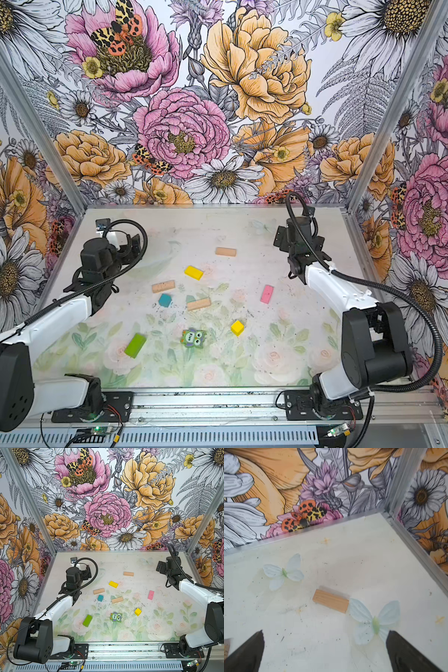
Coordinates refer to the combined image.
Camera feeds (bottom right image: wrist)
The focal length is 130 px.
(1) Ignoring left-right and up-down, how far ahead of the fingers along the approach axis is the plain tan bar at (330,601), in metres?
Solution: ~0.146 metres.
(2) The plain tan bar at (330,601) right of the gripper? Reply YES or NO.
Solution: YES.
